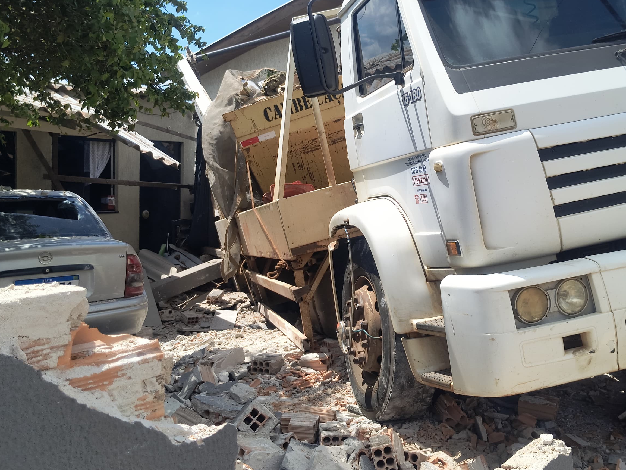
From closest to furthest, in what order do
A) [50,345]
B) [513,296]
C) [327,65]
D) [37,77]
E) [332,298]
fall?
[50,345] < [513,296] < [327,65] < [332,298] < [37,77]

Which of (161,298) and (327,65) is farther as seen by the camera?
(161,298)

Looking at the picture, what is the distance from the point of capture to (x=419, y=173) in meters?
3.60

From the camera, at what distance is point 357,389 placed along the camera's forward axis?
4513 millimetres

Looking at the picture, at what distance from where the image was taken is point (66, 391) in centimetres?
157

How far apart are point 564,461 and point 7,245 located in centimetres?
463

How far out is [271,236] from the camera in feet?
19.8

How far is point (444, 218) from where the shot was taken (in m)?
3.31

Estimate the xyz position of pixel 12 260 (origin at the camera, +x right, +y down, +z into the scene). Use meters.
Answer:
(-2.28, 0.19, 5.59)

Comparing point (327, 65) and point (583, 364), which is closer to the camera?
point (583, 364)

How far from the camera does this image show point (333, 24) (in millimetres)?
5677

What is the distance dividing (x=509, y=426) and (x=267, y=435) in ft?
4.62

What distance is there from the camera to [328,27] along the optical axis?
13.1 feet

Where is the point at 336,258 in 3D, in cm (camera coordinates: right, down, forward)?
(17, 16, 495)

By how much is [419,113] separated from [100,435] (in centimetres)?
239

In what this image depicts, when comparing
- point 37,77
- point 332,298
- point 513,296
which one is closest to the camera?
point 513,296

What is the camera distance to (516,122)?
312 cm

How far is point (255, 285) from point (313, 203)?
293 cm

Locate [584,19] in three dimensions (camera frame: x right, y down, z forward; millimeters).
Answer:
(1400, -1111, 3508)

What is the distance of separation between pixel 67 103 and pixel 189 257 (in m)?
3.32

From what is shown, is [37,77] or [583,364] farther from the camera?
[37,77]

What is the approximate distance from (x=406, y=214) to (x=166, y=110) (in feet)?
16.9

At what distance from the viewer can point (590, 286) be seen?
3.05m
